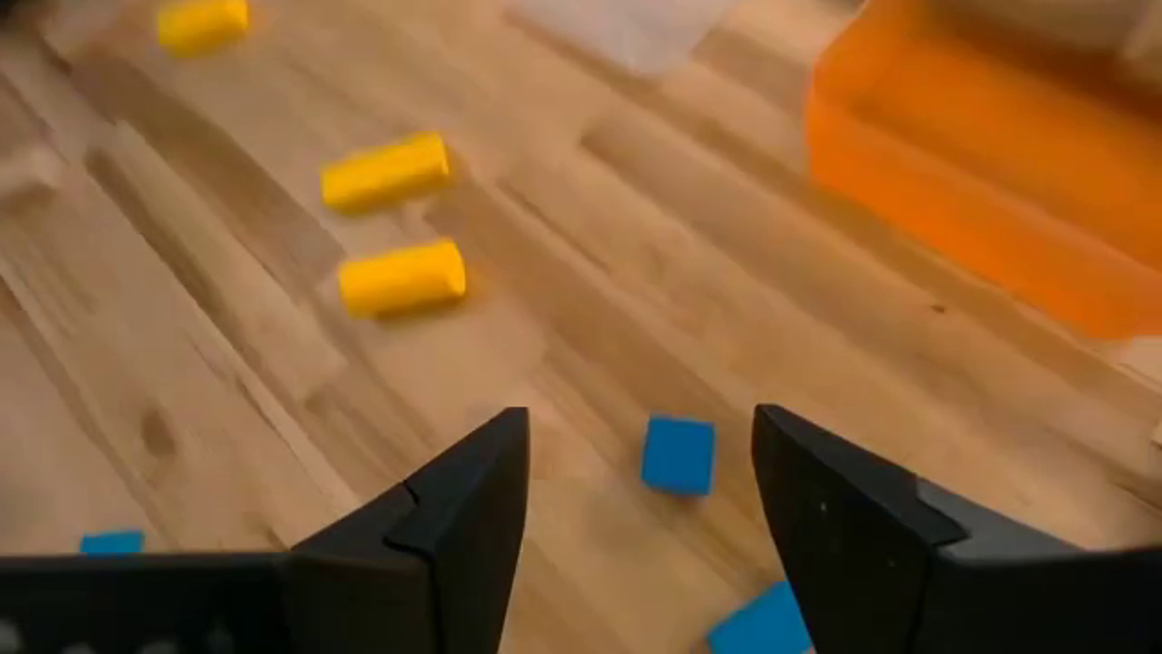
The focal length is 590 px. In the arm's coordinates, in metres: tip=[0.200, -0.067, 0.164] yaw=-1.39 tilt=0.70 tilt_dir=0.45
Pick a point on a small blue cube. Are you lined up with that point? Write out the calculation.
Small blue cube: pixel (679, 438)
Spot straight below the gripper: (692, 479)
Gap right in the image ≈ -0.005 m
Gap up in the image ≈ 0.017 m
Image right, in the arm's axes = (cos(yaw), sin(yaw)) = (cos(-1.39), sin(-1.39)) = (0.180, -0.984)
Image up, in the arm's axes = (-sin(yaw), cos(yaw)) = (0.984, 0.180)
Move = gap right × image right + gap up × image up = -0.005 × (0.180, -0.984) + 0.017 × (0.984, 0.180) = (0.016, 0.008) m
New position = tip + move = (0.200, -0.067) + (0.016, 0.008) = (0.216, -0.059) m
Distance to move = √(0.016² + 0.008²) = 0.018 m
Lined up (within 0.02 m)? 0.018 < 0.02, so yes
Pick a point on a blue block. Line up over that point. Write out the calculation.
Blue block: pixel (759, 625)
Spot straight below the gripper: (692, 479)
Gap right in the image ≈ 0.024 m
Gap up in the image ≈ -0.058 m
Image right, in the arm's axes = (cos(yaw), sin(yaw)) = (cos(-1.39), sin(-1.39)) = (0.180, -0.984)
Image up, in the arm's axes = (-sin(yaw), cos(yaw)) = (0.984, 0.180)
Move = gap right × image right + gap up × image up = 0.024 × (0.180, -0.984) + (-0.058) × (0.984, 0.180) = (-0.053, -0.034) m
New position = tip + move = (0.200, -0.067) + (-0.053, -0.034) = (0.147, -0.101) m
Distance to move = √((-0.053)² + (-0.034)²) = 0.063 m
Lined up already (within 0.02 m)? 0.063 ≥ 0.02, so no
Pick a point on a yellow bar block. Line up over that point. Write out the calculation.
Yellow bar block: pixel (413, 278)
Spot straight below the gripper: (692, 479)
Gap right in the image ≈ -0.142 m
Gap up in the image ≈ 0.105 m
Image right, in the arm's axes = (cos(yaw), sin(yaw)) = (cos(-1.39), sin(-1.39)) = (0.180, -0.984)
Image up, in the arm's axes = (-sin(yaw), cos(yaw)) = (0.984, 0.180)
Move = gap right × image right + gap up × image up = -0.142 × (0.180, -0.984) + 0.105 × (0.984, 0.180) = (0.078, 0.159) m
New position = tip + move = (0.200, -0.067) + (0.078, 0.159) = (0.278, 0.092) m
Distance to move = √(0.078² + 0.159²) = 0.177 m
Lined up already (within 0.02 m)? 0.177 ≥ 0.02, so no
